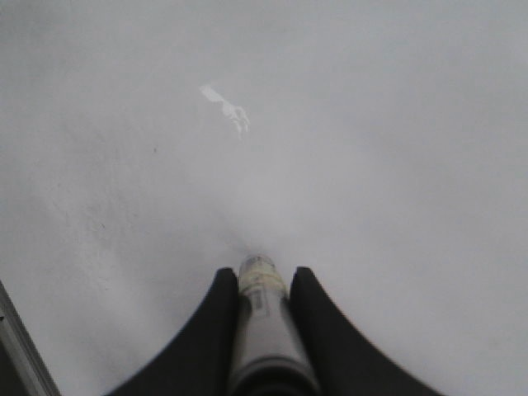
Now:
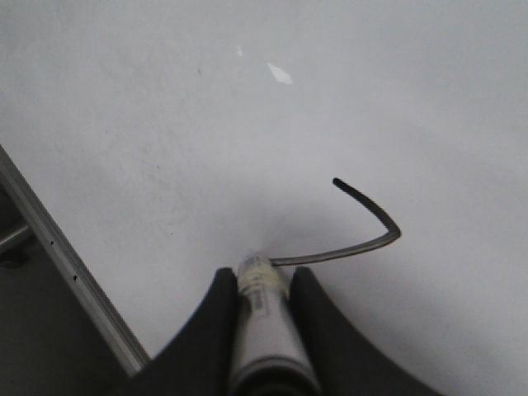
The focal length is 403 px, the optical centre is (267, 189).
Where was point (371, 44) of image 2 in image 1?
[308, 160]
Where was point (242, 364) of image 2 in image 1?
on the gripper
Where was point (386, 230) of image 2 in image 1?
hidden
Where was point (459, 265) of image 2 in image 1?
hidden
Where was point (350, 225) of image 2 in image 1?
hidden
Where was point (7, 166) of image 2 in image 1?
out of view
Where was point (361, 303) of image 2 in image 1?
hidden
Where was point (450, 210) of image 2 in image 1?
[355, 300]
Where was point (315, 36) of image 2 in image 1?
[266, 145]
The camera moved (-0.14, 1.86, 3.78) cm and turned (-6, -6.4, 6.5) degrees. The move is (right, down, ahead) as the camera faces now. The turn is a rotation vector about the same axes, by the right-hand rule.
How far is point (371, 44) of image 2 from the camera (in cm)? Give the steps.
In image 1: (308, 160)
Lens distortion: small
Without the rotation = (308, 160) rotated by (6, 6.4, -6.5) degrees = (349, 109)
Disparity in y = 109 − 44 = 65 px
Pixels from centre = 109 − 189 = -80 px
Depth = (focal length × move down − pixels from centre × move ahead) ÷ disparity = (403 × 1.86 − (-80) × 3.78) ÷ 65 = (749.58 − (-302.4)) ÷ 65 = 1051.98 ÷ 65 = 16.2 cm
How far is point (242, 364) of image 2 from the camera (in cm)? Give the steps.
In image 1: it moves with the camera, so can't triangulate
Depth by eye ≈ 6.7 cm
